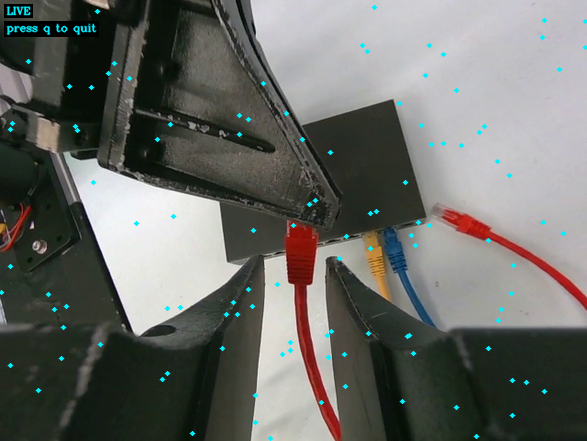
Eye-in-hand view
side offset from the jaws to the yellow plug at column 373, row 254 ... right by 5.9 cm
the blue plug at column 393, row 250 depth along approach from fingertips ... 7.2 cm
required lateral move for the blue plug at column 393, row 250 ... right
